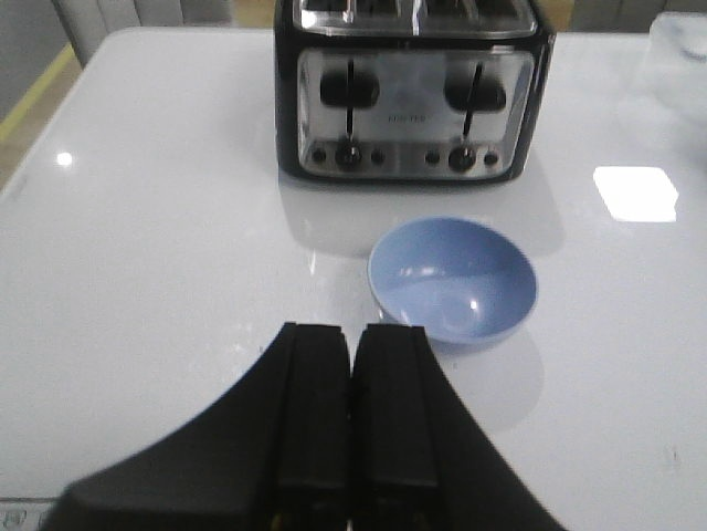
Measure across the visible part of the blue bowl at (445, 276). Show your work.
Real size: about 12.8 cm
Edge pixels: (378, 242), (525, 316)
Size in the image = sqrt((525 - 378)^2 + (316 - 242)^2) = 165 px
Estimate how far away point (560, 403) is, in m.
0.414
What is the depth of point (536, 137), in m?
0.658
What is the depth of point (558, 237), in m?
0.538
